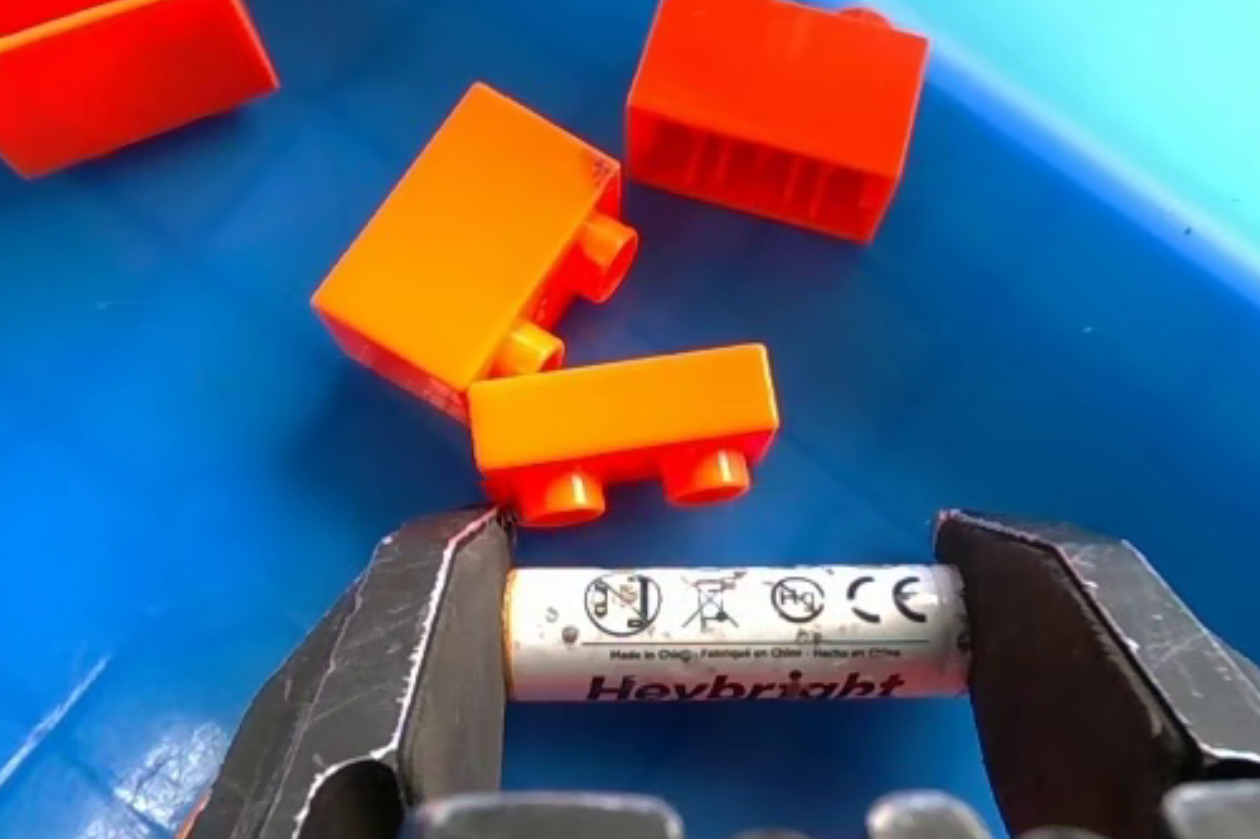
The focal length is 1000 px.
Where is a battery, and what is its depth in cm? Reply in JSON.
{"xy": [734, 633], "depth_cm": 9.6}
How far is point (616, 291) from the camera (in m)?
0.118
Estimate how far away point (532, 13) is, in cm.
12.6
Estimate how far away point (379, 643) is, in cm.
7.4
